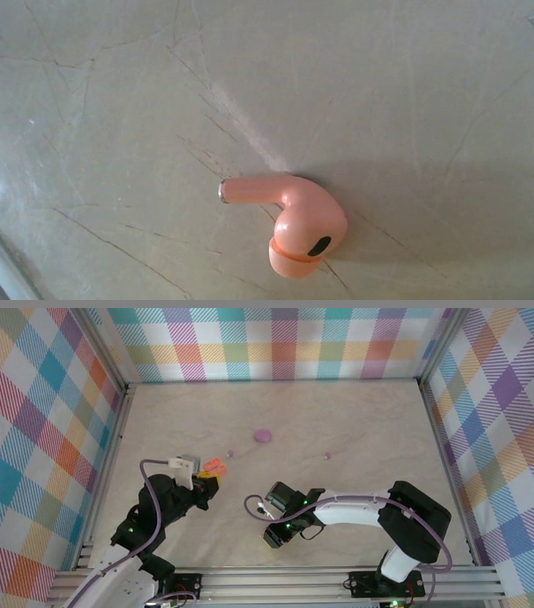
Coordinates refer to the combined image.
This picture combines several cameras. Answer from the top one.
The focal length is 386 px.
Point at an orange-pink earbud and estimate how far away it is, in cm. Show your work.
Position in the image: (292, 221)
Edges: (259, 175), (322, 257)
Size in pixels = √((322 − 259)² + (257 − 175)²) = 103 px
True size ≈ 2.5 cm
Depth = focal length × true size / size in pixels = 386 × 2.5 / 103 = 9.4 cm
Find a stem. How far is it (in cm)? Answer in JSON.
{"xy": [247, 190], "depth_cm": 9.6}
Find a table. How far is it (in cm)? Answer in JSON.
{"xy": [461, 61], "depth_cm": 7.8}
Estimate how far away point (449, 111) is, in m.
0.08
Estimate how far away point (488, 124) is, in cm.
7.8
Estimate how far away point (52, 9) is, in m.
0.11
